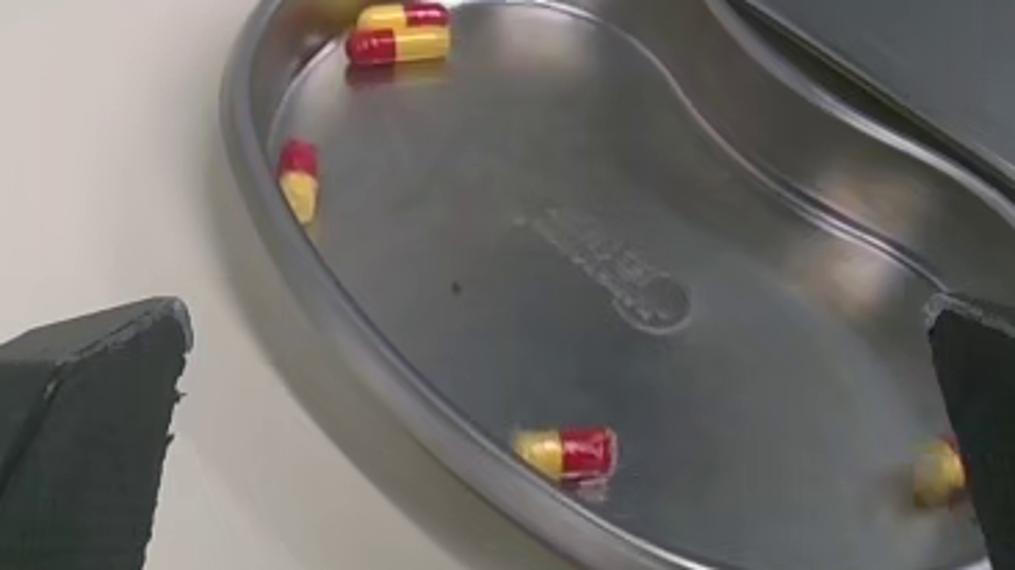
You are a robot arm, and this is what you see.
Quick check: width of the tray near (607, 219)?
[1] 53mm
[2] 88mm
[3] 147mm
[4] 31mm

[3] 147mm

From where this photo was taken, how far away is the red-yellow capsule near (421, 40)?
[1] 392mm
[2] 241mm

[2] 241mm

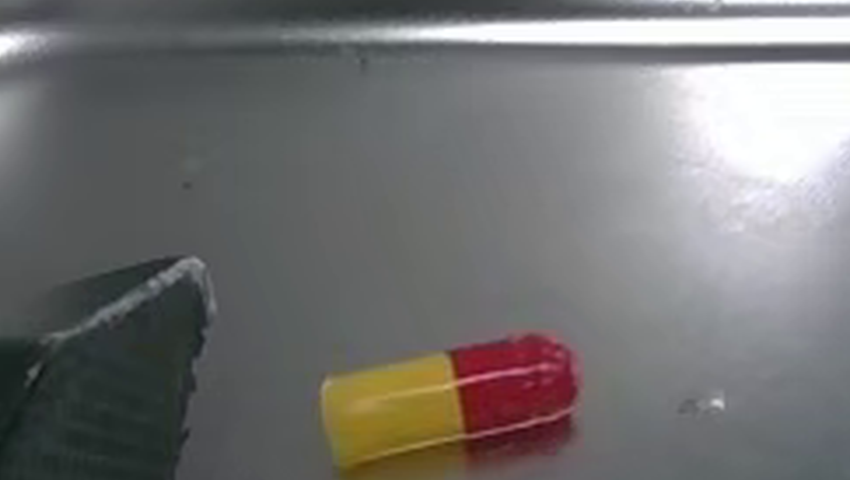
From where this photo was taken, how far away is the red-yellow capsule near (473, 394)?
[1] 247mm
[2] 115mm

[2] 115mm

